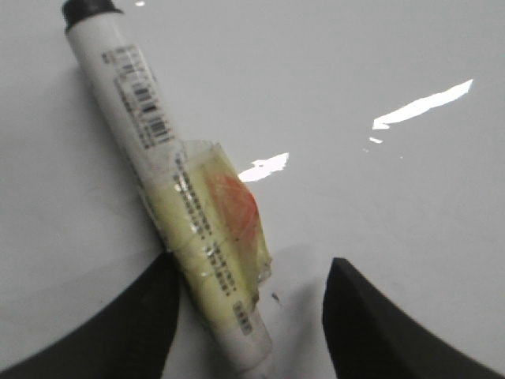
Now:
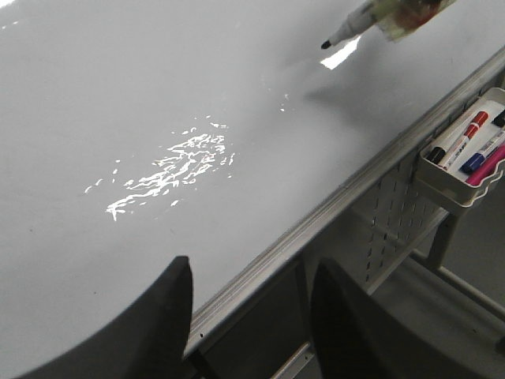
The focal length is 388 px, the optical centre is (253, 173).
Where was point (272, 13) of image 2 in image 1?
out of view
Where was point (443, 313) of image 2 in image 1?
out of view
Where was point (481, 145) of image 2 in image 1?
out of view
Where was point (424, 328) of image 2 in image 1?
out of view
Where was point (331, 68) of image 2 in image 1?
out of view
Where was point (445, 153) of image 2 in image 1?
out of view
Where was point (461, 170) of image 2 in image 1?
out of view
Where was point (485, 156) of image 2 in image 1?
out of view
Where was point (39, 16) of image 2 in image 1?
out of view
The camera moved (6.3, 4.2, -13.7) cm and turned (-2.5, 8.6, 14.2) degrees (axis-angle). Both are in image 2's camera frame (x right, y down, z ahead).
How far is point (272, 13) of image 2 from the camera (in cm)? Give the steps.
Same point in image 1: out of view, so can't triangulate
Estimated depth ≈ 29.9 cm
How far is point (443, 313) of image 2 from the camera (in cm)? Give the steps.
Same point in image 1: out of view, so can't triangulate
Estimated depth ≈ 111.0 cm
